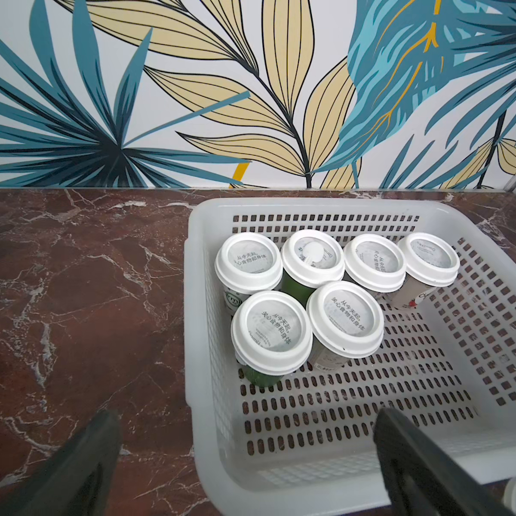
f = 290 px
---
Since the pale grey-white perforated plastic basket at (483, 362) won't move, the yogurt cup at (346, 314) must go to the right in the image to meet it.
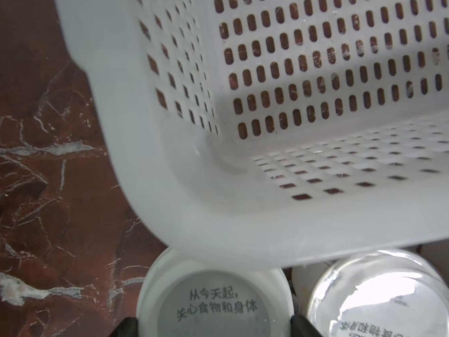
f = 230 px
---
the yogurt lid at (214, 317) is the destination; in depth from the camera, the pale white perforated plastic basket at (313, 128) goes closer
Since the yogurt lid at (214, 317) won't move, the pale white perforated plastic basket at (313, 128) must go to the left in the image to meet it.
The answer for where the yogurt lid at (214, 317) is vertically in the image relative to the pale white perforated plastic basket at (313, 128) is down.
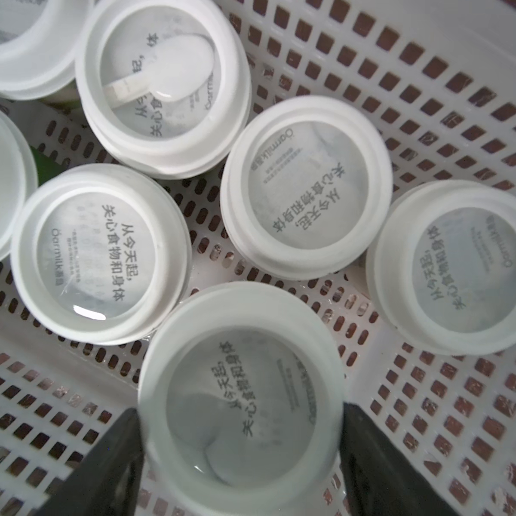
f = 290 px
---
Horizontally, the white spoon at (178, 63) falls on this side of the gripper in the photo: left
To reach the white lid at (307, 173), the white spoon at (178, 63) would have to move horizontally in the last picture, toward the right.
